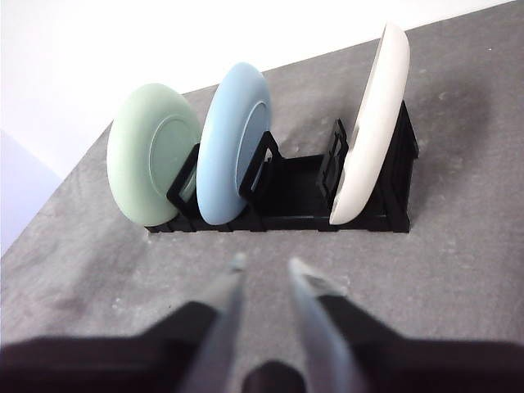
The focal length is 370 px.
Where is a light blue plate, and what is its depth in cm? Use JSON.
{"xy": [239, 115], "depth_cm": 38.0}
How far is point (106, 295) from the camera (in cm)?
55.0
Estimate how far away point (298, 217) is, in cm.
44.1
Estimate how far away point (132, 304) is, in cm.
51.2
